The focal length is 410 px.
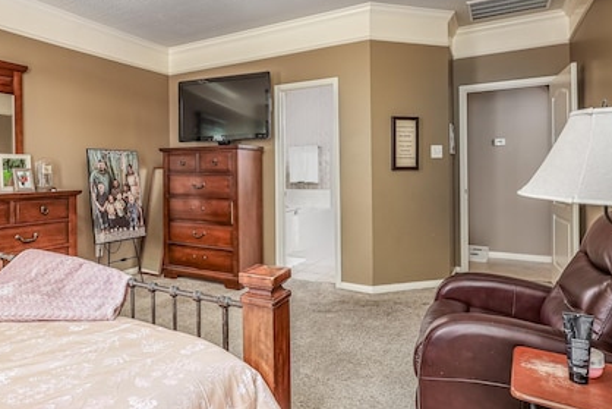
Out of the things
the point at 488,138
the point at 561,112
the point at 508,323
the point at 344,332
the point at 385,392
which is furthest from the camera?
the point at 488,138

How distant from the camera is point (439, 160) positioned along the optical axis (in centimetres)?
417

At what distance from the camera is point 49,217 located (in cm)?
314

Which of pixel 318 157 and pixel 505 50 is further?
pixel 318 157

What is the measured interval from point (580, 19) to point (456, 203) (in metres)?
1.98

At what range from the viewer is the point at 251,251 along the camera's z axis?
4.13m

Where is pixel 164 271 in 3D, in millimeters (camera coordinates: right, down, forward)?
(-1538, 717, 4328)

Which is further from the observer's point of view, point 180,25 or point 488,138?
point 488,138

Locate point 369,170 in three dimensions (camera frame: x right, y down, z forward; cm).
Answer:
(60, -34, 395)

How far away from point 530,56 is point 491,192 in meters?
1.78

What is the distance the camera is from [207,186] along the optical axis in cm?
403

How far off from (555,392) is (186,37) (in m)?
4.43

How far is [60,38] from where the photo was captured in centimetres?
353

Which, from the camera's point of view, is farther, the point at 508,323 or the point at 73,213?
the point at 73,213

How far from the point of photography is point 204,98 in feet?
14.7

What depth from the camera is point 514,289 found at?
2184 mm

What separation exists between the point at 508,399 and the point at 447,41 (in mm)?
3455

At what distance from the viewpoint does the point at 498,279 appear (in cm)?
225

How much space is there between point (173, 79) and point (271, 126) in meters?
1.57

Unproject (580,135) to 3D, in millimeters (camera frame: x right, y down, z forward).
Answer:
(759, -197, 1191)

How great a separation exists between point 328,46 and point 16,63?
9.34ft

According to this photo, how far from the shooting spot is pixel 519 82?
4294 mm

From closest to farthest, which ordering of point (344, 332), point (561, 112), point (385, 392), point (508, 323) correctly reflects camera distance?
point (508, 323)
point (385, 392)
point (344, 332)
point (561, 112)
